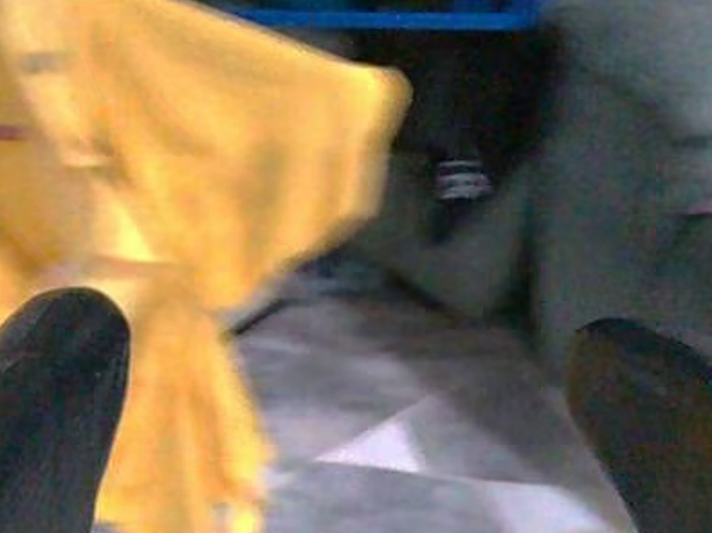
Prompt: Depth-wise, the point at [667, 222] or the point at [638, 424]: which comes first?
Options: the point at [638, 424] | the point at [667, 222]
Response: the point at [638, 424]

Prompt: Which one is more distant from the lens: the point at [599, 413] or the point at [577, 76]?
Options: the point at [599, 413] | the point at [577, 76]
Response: the point at [577, 76]

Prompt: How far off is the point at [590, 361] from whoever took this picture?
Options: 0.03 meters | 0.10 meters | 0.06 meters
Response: 0.10 meters

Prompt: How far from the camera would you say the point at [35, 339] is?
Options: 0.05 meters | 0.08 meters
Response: 0.08 meters

